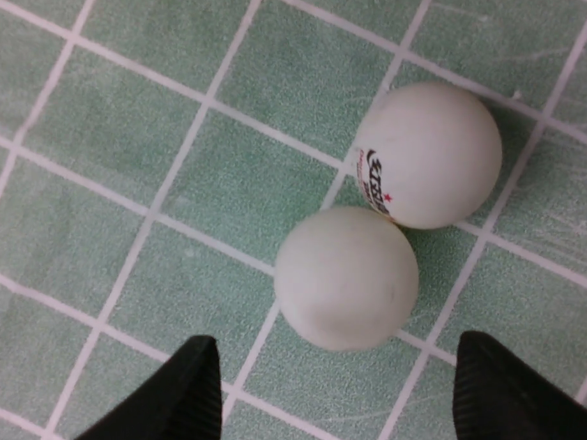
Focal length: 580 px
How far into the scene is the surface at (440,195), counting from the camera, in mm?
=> It's about 149mm away.
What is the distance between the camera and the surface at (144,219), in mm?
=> Close to 188mm.
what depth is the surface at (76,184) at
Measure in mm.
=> Maybe 190mm.
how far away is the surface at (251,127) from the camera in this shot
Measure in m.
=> Around 0.186m.
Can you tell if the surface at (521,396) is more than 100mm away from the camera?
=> Nope
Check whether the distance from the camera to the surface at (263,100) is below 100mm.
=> Nope
